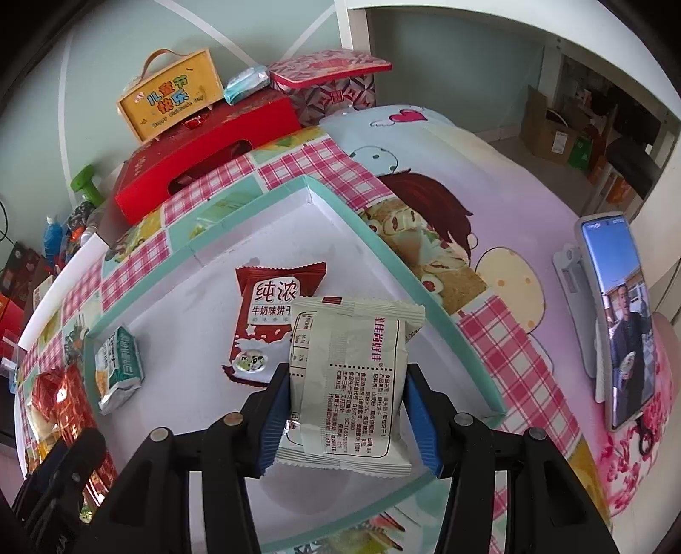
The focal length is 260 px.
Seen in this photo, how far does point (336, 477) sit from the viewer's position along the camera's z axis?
0.126 m

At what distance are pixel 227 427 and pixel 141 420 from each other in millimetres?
170

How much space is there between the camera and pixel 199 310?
192 millimetres

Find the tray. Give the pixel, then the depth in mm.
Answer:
(366, 239), 174 mm

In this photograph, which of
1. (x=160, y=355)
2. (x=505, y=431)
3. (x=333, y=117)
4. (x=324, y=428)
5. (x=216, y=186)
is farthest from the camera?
(x=333, y=117)

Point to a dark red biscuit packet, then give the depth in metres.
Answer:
(268, 315), 0.150 metres

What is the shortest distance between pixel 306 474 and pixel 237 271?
136mm

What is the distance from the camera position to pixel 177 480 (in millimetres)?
52

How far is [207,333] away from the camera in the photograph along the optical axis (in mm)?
182

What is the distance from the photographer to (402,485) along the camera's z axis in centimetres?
11.8

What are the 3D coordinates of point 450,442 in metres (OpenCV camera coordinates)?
(0.033, 0.044, 0.068)

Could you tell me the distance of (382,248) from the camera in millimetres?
161

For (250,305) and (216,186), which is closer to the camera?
(250,305)

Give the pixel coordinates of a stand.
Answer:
[577, 307]

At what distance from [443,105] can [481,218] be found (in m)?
0.843

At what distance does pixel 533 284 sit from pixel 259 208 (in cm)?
23.0

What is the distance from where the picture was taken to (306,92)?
0.360m

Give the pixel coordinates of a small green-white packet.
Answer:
[117,362]

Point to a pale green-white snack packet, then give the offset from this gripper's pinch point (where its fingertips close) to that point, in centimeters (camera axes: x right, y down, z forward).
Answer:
[349,375], offset (0.1, -0.5, -2.3)

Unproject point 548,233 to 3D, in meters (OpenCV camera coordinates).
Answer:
(0.182, -0.060, 0.176)

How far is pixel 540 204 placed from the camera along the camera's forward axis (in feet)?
0.622

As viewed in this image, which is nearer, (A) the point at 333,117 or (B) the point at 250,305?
(B) the point at 250,305
